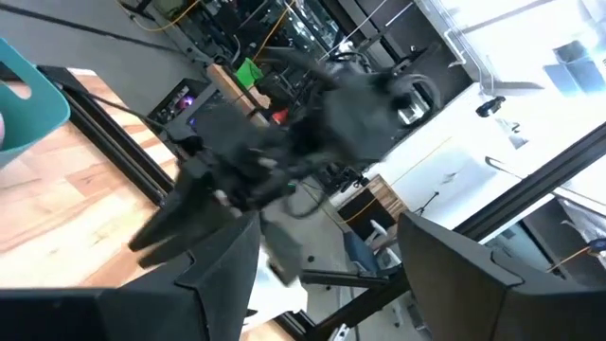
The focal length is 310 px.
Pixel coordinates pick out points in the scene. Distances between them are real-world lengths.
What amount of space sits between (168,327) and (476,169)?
509.9 cm

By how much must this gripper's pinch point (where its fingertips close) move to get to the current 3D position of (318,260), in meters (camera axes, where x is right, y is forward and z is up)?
(0.136, 3.174, -0.917)

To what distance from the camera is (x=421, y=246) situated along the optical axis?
8.8cm

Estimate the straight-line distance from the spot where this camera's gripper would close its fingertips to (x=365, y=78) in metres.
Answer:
0.156

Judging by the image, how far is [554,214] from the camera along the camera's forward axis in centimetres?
482.0

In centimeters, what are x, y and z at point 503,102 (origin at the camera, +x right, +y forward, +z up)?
(274.6, 421.1, 97.9)

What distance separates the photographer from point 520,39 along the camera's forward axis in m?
3.153

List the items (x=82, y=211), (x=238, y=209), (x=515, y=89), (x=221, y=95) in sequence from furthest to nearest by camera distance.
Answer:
1. (x=515, y=89)
2. (x=221, y=95)
3. (x=82, y=211)
4. (x=238, y=209)

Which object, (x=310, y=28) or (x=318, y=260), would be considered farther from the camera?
(x=310, y=28)

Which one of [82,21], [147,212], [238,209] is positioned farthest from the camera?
[82,21]

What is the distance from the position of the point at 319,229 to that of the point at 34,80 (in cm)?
379.0

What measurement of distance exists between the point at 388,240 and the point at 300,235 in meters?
0.961

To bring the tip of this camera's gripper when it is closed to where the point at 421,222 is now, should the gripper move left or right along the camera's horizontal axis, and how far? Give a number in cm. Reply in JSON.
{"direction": "right", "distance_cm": 2.6}

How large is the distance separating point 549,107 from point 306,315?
4.078 m

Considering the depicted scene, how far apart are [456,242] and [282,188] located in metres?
0.190

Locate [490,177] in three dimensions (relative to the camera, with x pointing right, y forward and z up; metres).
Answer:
(2.681, 4.415, -0.060)

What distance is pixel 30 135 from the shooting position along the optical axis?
1.228 feet

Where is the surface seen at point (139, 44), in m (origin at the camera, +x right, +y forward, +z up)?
(-1.811, 3.332, 1.407)

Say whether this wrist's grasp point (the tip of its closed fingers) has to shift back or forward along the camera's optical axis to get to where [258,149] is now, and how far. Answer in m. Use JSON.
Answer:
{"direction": "forward", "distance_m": 0.106}

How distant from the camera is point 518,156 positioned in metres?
4.145

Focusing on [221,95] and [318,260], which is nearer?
[221,95]

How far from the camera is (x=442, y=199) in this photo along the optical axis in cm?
459.9

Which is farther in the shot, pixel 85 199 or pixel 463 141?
pixel 463 141

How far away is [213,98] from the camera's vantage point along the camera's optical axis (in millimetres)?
1852

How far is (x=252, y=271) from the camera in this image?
0.305 ft

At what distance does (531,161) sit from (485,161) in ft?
2.034

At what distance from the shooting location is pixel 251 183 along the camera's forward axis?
0.247m
